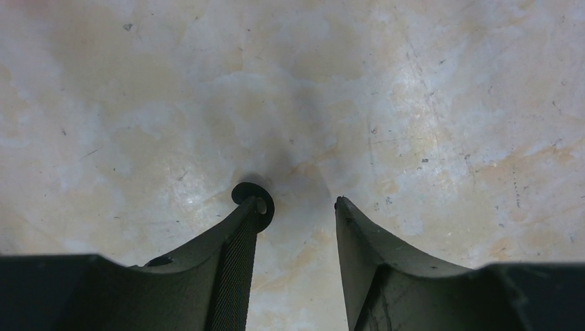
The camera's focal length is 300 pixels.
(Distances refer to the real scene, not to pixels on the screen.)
Tell me how far it is between the spot at [492, 109] and the spot at [348, 128]. Round it.
Answer:
It's about 7 centimetres.
Please tell me the depth of the spot at [174, 228] as seen from the camera. Round it.
Answer:
Around 17 centimetres.
What is the depth value of the spot at [513, 233]? Round it.
Answer:
Estimated at 17 centimetres.
Now find how far the spot at [540, 139] is from the spot at [258, 106]. Round it.
Answer:
Close to 15 centimetres.
Range to the spot at [348, 128]? Round it.
Answer:
It's 15 centimetres away.
Tell me the distance from the viewpoint to the spot at [258, 106]. Round it.
Answer:
It's roughly 15 centimetres from the lens.
The spot at [492, 109] is how far from the camera? Round it.
Answer:
15 centimetres or so.
40 centimetres: is the spot at [540, 139] farther than that from the camera? Return a boolean.
Answer:
false
